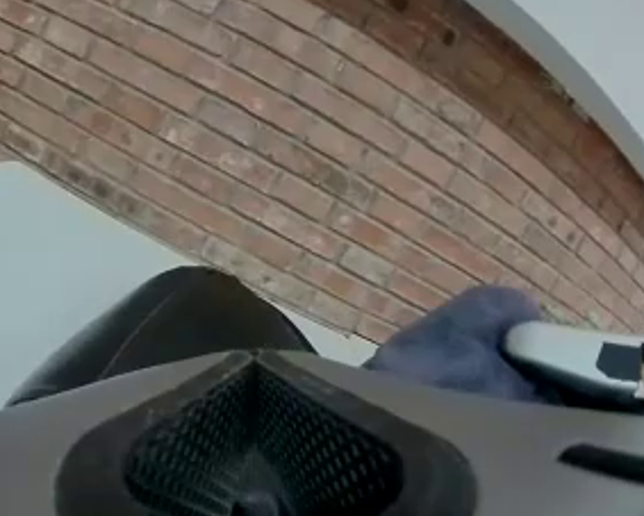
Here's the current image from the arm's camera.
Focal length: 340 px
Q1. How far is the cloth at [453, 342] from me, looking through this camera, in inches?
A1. 8.0in

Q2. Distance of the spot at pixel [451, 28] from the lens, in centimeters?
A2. 56.8cm

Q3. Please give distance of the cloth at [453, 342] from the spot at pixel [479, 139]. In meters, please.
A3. 0.592m

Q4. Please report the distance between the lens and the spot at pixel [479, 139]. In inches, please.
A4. 26.1in

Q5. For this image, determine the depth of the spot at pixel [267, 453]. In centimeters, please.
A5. 10.9cm

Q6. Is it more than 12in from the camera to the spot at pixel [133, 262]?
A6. yes

